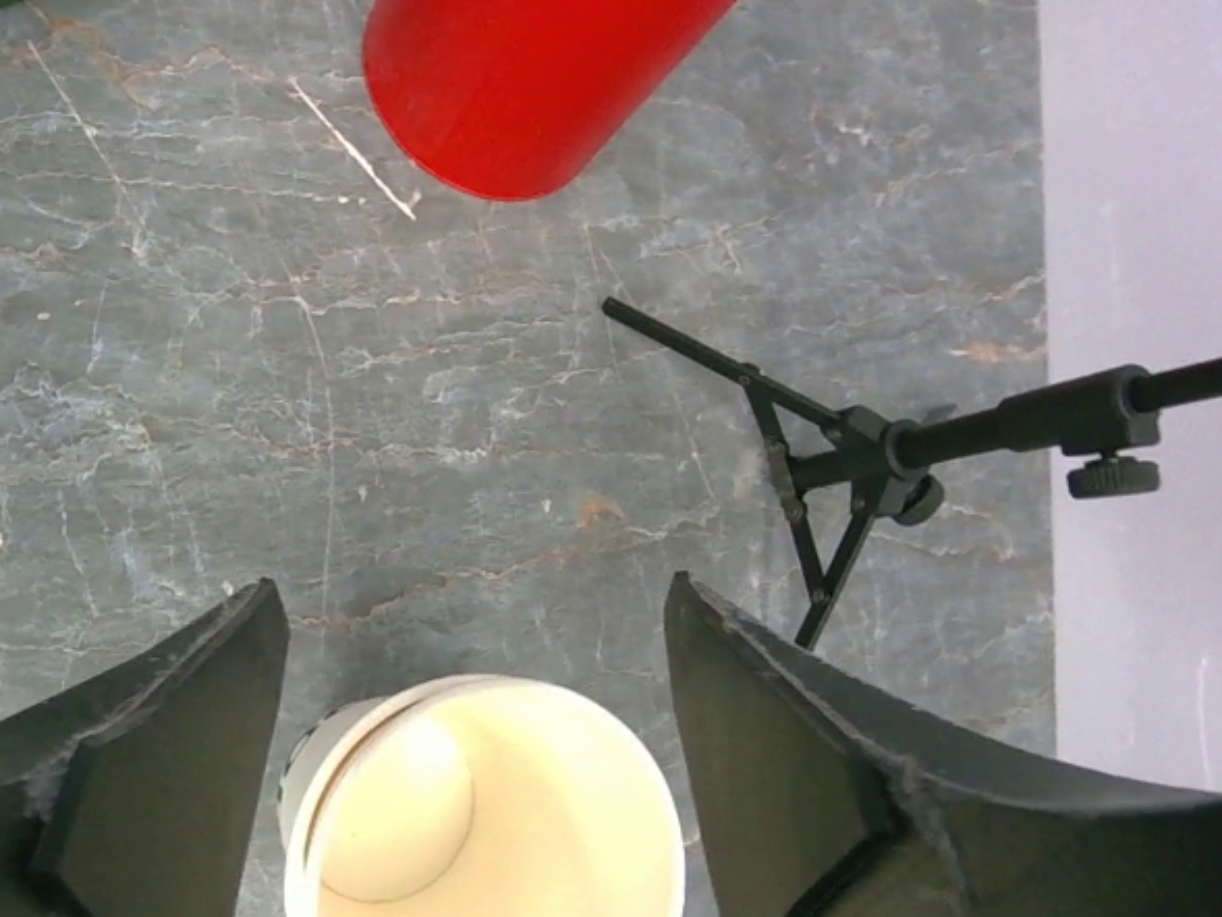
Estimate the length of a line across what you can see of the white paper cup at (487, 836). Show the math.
Actual size ≈ 9.1 cm
Edges: (283, 836), (681, 836)
Size in the image = 681 - 283 = 398 px
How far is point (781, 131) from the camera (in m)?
0.422
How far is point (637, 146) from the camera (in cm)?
39.1
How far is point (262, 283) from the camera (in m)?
0.323
